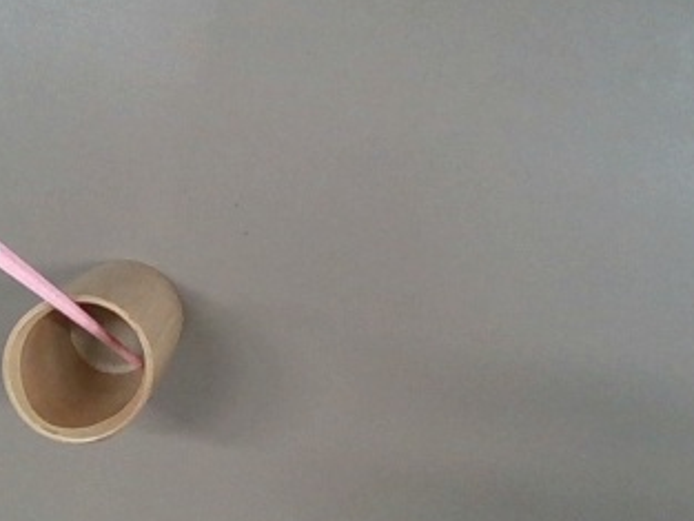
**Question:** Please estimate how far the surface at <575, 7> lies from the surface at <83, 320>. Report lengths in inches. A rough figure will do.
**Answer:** About 14 inches.

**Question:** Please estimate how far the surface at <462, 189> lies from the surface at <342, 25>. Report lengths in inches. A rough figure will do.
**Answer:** About 5 inches.

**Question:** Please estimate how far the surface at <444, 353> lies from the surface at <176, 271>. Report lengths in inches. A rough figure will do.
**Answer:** About 7 inches.

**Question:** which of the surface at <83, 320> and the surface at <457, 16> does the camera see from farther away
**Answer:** The surface at <457, 16>.

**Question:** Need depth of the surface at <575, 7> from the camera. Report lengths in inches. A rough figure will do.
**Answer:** About 21 inches.

